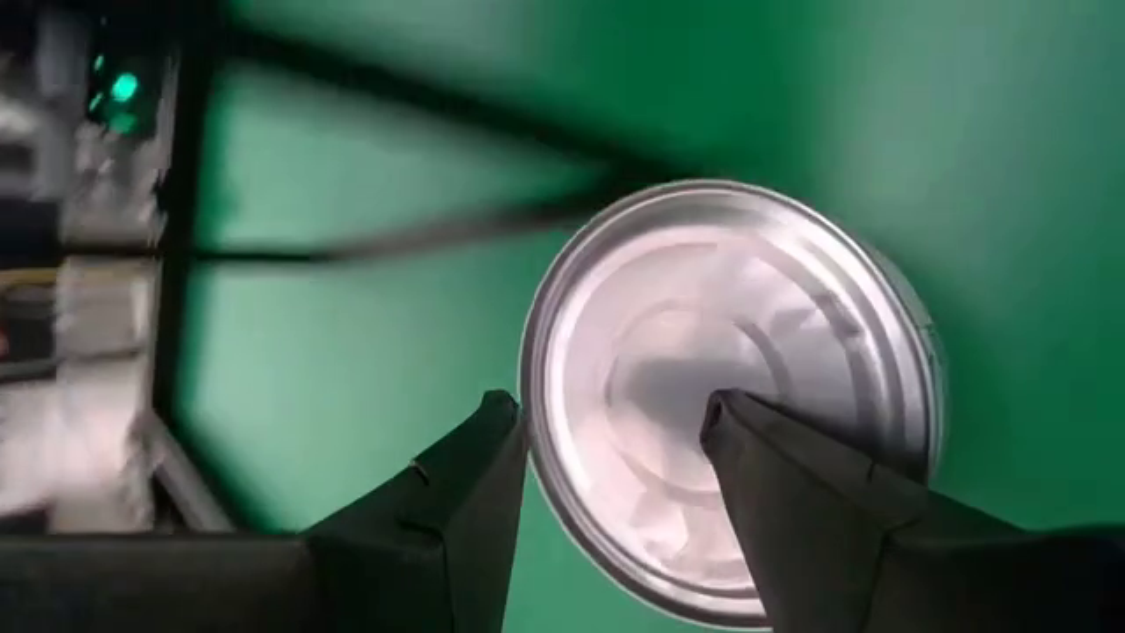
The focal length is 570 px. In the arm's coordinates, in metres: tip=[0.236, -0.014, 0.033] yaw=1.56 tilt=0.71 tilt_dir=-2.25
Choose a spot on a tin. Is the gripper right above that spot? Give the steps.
Tin: pixel (660, 361)
Where the gripper would land: (625, 420)
Error right in the picture: about 0.008 m
Error up in the picture: about 0.011 m
Picture right, in the arm's axes = (cos(yaw), sin(yaw)) = (cos(1.56), sin(1.56)) = (0.011, 1.000)
Picture up, in the arm's axes = (-sin(yaw), cos(yaw)) = (-1.000, 0.011)
Move = error right * picture right + error up * picture up = 0.008 * (0.011, 1.000) + 0.011 * (-1.000, 0.011) = (-0.011, 0.008) m
New position = tip + move = (0.236, -0.014) + (-0.011, 0.008) = (0.225, -0.006) m
Distance to move = sqrt((-0.011)^2 + 0.008^2) = 0.014 m
Lined up (within 0.02 m)? 0.014 < 0.02, so yes
